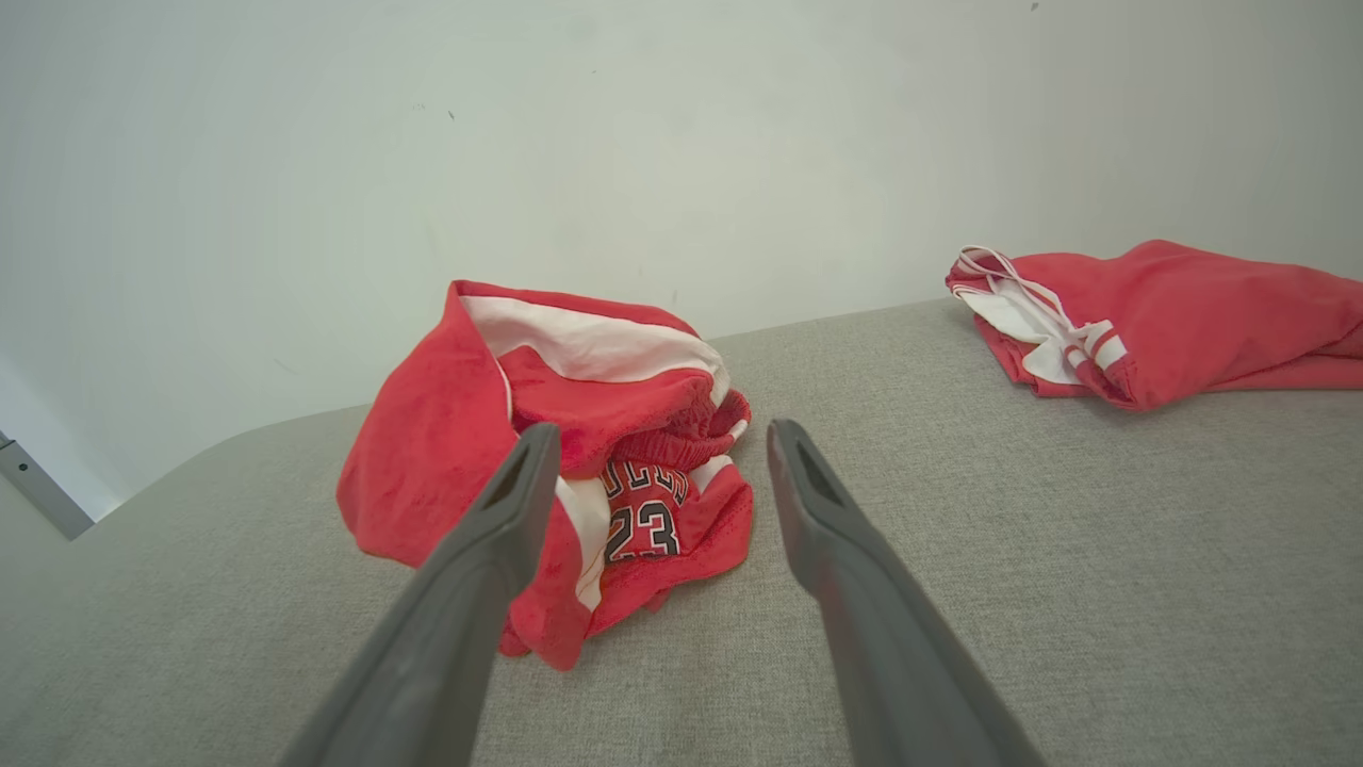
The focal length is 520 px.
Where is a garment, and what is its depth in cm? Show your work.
Location: (584, 363)
Endpoints: (406, 358), (718, 572)
Span in the image = sqrt((718 - 406)**2 + (572 - 358)**2) = 378 px
Real span ~ 14.9 cm
Depth = focal length * real span / span in the image = 520 * 14.9 / 378 = 20.5 cm
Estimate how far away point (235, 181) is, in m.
0.611
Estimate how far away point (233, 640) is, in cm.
26.2
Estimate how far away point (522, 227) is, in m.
0.593
